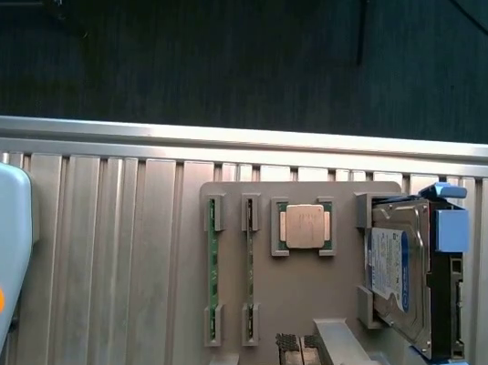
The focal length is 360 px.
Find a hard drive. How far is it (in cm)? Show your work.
Location: (413, 272)
Edge pixels: (413, 346), (417, 197)
Size in pixels = sqrt((417 - 413)^2 + (346 - 197)^2) = 149 px
Actual size: about 10.2 cm
Distance = focal length * actual size / size in pixels = 360 * 10.2 / 149 = 24.6 cm
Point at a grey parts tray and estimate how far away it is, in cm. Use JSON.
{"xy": [302, 286], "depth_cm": 36.7}
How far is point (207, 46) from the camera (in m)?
1.231
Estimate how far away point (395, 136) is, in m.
1.248
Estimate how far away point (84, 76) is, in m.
1.204
